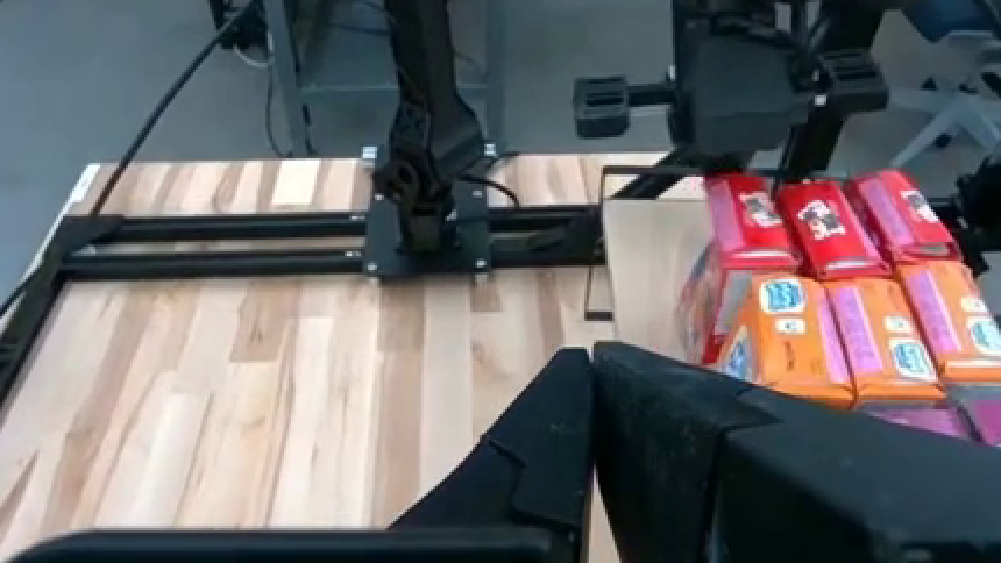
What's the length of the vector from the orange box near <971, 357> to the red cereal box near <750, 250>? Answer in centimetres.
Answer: About 11.9 centimetres apart.
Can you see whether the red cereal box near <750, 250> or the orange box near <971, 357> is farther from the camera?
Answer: The red cereal box sits farther back.
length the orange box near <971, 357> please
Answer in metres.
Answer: That's around 0.070 metres.
